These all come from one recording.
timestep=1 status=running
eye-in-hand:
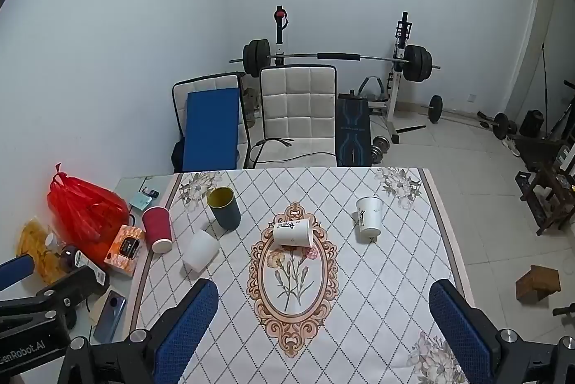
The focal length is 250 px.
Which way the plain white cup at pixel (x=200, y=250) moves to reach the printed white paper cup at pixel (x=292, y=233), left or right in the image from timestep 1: right.
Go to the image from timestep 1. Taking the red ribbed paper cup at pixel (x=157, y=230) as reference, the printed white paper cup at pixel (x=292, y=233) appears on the right side in the photo.
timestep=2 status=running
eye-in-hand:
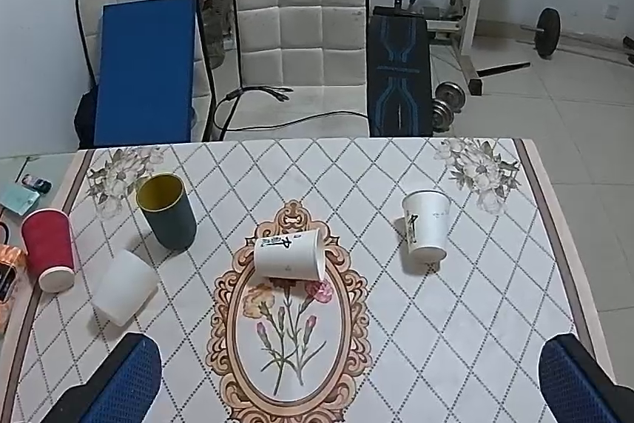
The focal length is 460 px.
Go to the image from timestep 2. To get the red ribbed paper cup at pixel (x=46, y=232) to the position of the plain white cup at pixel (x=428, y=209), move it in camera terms 57 centimetres right, 4 centimetres up and 5 centimetres forward.
